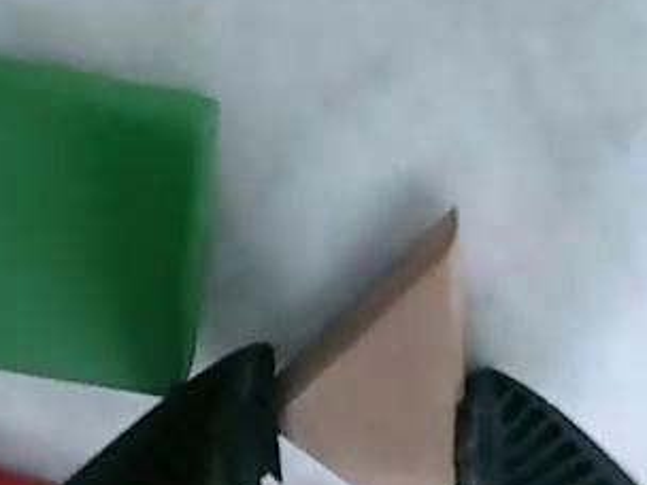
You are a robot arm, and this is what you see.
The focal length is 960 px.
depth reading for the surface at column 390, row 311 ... 11.2cm
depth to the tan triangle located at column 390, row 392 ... 11.6cm
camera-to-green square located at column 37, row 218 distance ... 11.5cm
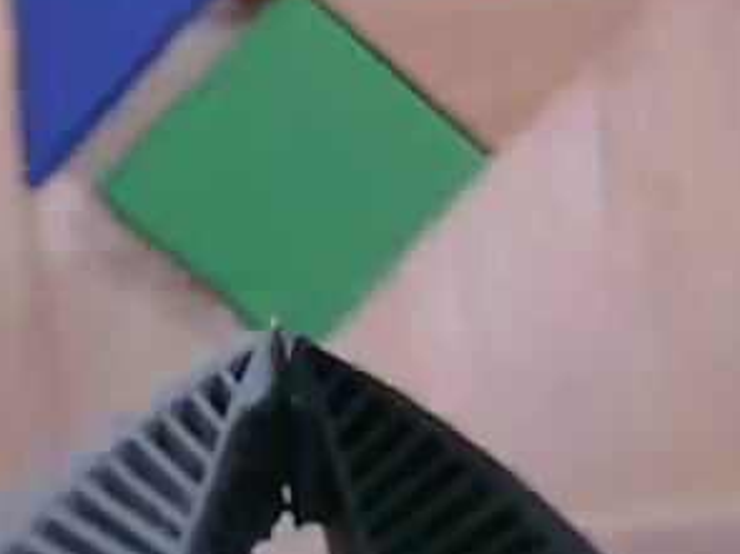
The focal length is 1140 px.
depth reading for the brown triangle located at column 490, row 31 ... 13.7cm
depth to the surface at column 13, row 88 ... 13.6cm
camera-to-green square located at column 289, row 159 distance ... 13.7cm
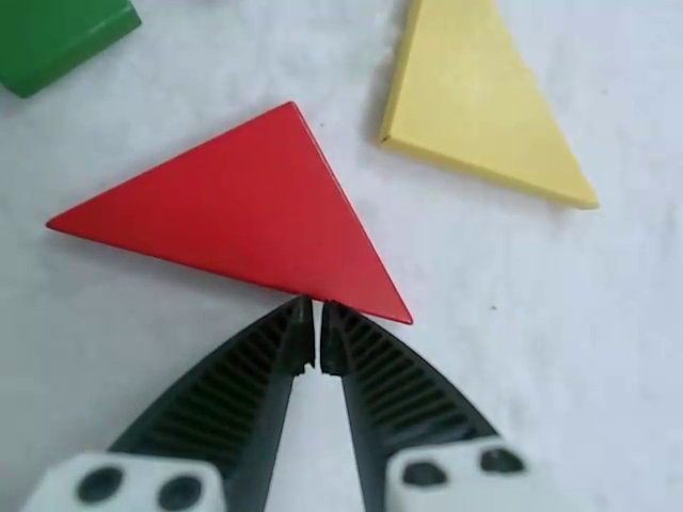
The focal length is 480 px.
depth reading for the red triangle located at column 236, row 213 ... 12.5cm
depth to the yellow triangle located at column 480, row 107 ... 13.9cm
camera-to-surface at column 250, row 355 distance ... 10.9cm
